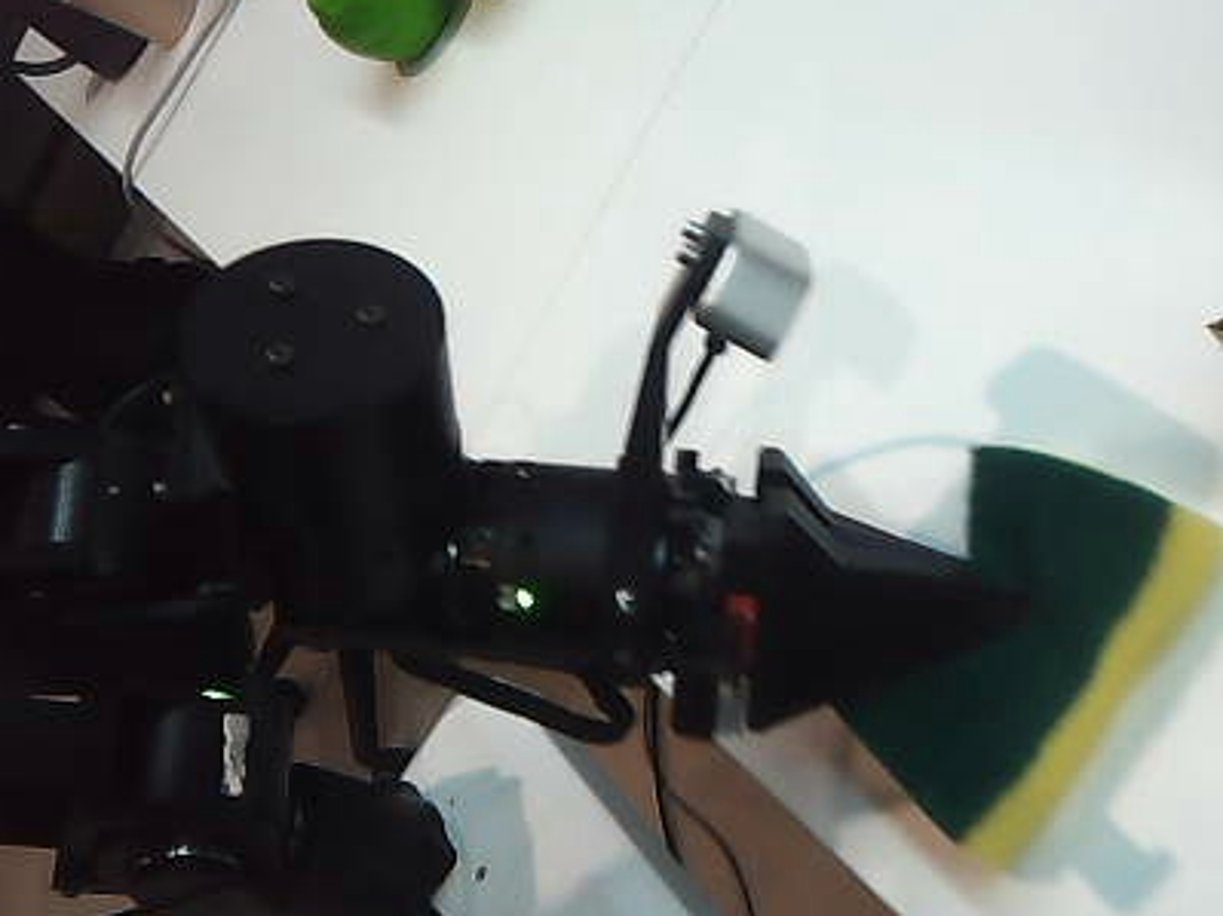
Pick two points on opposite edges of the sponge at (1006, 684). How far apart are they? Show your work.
Physical span ≈ 10.7 cm
Edge pixels: (932, 823), (1119, 478)
Span in pixels = sqrt((1119 - 932)^2 + (823 - 478)^2) = 392 px
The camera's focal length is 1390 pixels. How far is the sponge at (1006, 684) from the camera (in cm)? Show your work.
Distance from the camera = focal length * physical span / span in pixels = 1390 * 10.7 / 392 = 37.9 cm
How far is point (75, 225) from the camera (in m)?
3.471
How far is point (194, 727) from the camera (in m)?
0.459
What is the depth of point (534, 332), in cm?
63.5
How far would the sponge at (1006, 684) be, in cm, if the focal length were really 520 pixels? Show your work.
Distance from the camera = focal length * physical span / span in pixels = 520 * 10.7 / 392 = 14.2 cm
